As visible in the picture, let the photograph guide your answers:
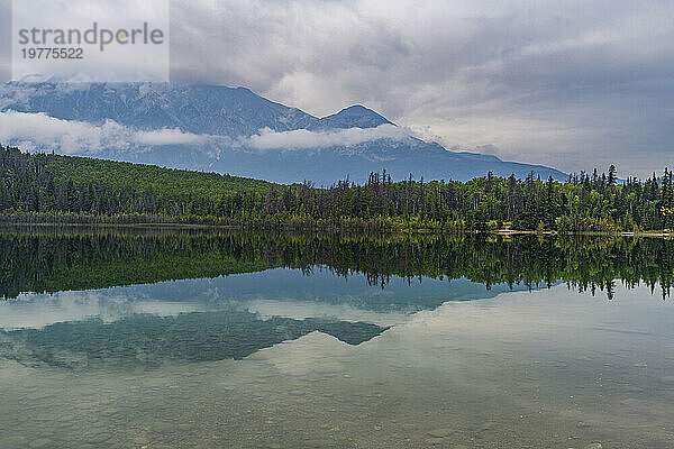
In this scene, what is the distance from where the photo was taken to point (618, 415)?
1412 centimetres

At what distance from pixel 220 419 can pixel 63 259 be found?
52772mm

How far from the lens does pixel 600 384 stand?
664 inches

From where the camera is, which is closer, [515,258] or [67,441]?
[67,441]

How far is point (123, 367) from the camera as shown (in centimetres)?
1817

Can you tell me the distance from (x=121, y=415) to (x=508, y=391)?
11551 millimetres

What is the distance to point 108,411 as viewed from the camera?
14164mm

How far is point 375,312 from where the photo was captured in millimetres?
29672

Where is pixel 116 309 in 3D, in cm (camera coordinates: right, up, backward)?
(-1295, -498, -2970)

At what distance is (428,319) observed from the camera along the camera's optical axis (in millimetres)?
27703

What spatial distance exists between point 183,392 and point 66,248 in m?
70.1

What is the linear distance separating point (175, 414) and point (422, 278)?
33.7 metres

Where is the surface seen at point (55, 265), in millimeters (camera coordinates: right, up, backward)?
(-29119, -4243, -52375)

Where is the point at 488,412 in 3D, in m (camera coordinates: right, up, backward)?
(4.26, -5.31, -14.27)

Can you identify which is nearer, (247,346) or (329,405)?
(329,405)

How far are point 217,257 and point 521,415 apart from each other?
56370mm

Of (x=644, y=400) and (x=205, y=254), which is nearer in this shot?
(x=644, y=400)

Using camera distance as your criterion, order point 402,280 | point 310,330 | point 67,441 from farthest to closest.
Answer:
1. point 402,280
2. point 310,330
3. point 67,441

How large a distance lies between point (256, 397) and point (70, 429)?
4983 millimetres

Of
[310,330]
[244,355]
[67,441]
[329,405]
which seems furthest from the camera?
[310,330]

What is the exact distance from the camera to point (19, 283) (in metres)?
38.8

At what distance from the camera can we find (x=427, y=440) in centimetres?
1250

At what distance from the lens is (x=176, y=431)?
1289cm
